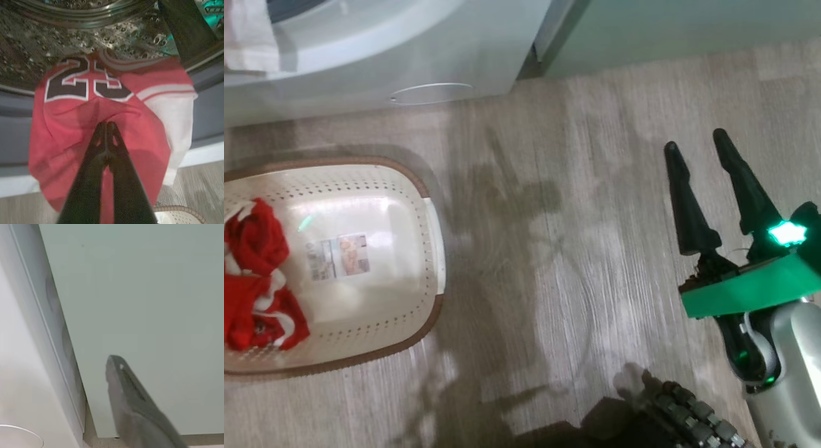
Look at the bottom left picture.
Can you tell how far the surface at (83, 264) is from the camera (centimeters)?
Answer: 22.4
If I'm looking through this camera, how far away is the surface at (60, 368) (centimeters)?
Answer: 33.0
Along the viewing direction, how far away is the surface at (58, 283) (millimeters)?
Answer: 235
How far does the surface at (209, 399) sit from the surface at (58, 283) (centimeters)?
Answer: 24.9
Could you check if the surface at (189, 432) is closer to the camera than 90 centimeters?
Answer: Yes.
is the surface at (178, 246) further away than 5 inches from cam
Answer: Yes.
